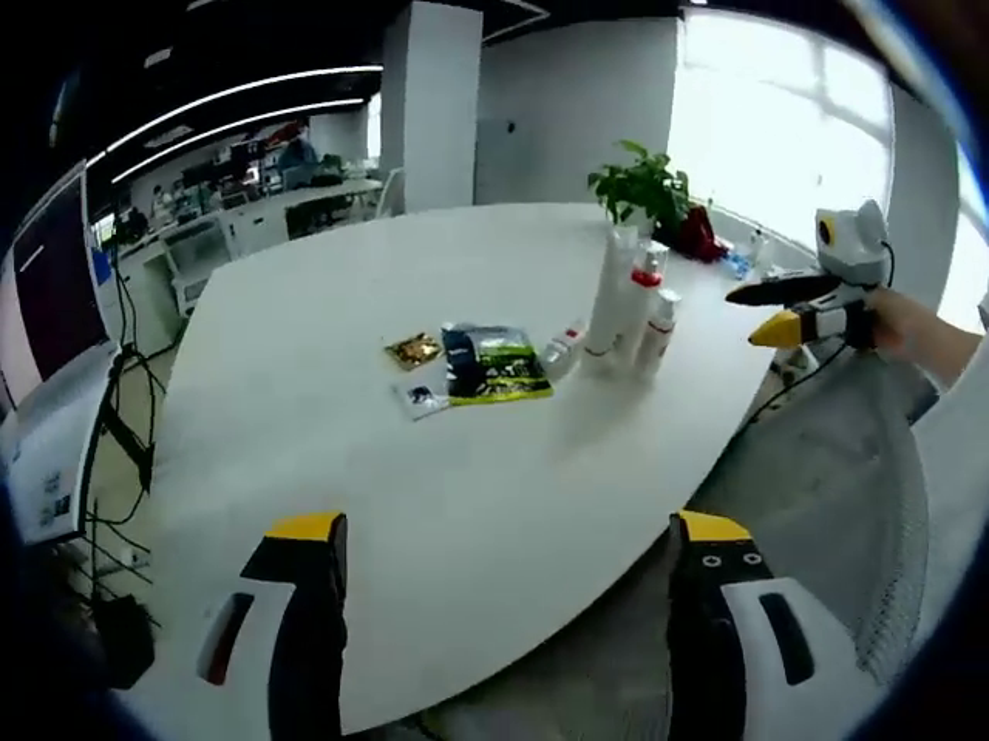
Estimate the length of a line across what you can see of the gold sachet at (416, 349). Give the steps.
True size ≈ 6.3 cm
Edges: (394, 359), (437, 341)
Apparent size = √((437 - 394)² + (359 - 341)²) = 47 px
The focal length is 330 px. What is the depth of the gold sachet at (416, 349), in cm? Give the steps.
Distance from the camera = focal length × true size / apparent size = 330 × 6.3 / 47 = 44.2 cm
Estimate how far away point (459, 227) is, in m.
0.940
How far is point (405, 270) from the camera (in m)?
0.641
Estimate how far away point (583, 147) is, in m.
2.405
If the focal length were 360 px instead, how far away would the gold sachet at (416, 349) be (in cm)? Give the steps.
Distance from the camera = focal length × true size / apparent size = 360 × 6.3 / 47 = 48.3 cm
